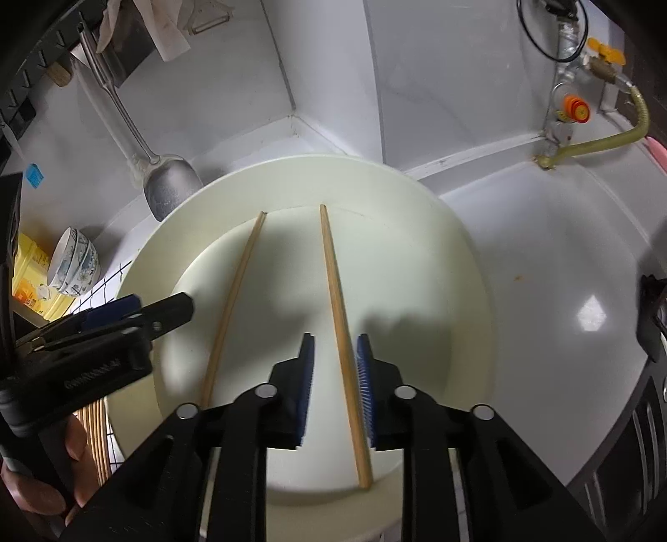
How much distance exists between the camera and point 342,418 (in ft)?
0.494

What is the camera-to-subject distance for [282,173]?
0.219m

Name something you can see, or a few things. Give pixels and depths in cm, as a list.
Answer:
- plate (451, 250): 15.3 cm
- chopstick (342, 334): 17.8 cm

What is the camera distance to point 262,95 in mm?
321

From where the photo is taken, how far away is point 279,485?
0.431 ft

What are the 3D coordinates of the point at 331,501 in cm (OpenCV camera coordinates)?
(-0.2, 13.8, 11.9)

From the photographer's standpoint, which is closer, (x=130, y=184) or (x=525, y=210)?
(x=525, y=210)

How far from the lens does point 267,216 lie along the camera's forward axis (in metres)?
0.250

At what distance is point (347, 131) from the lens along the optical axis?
0.799 ft

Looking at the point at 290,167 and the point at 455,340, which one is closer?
the point at 455,340

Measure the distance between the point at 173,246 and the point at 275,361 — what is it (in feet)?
0.515

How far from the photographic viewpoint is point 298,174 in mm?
219

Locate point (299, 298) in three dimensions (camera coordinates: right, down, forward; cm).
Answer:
(-2.8, 1.1, 20.0)

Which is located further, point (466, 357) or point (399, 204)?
point (399, 204)

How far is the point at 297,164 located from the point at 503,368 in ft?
0.808

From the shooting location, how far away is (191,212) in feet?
0.712

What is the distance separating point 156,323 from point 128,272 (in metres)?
0.125

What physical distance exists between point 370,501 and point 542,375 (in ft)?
0.545
